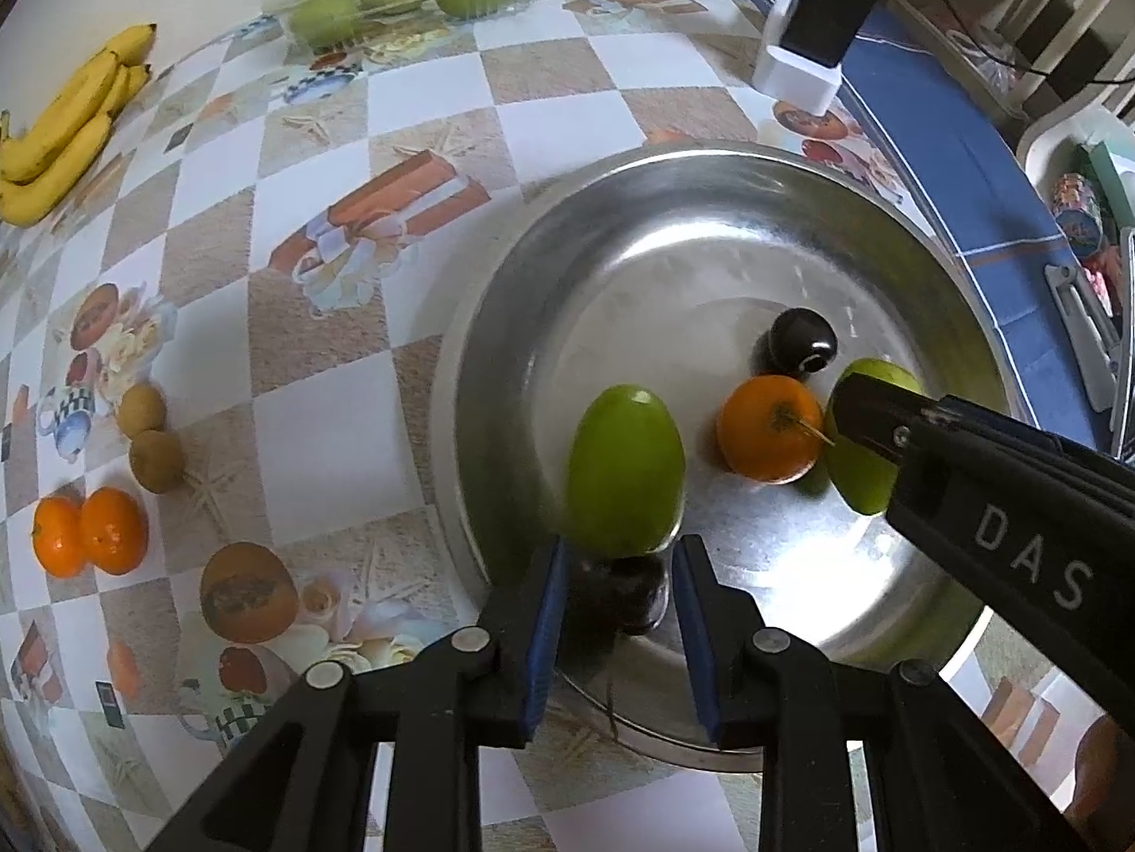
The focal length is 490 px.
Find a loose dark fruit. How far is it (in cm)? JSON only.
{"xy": [801, 335], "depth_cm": 17.3}
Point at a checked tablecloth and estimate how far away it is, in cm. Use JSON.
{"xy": [328, 416], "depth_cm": 16.4}
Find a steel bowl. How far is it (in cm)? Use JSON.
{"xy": [479, 377], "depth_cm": 15.0}
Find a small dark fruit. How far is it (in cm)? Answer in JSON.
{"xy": [623, 594], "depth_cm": 14.1}
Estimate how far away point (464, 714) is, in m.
0.063
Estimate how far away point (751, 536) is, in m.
0.172
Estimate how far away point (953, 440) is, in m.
0.058
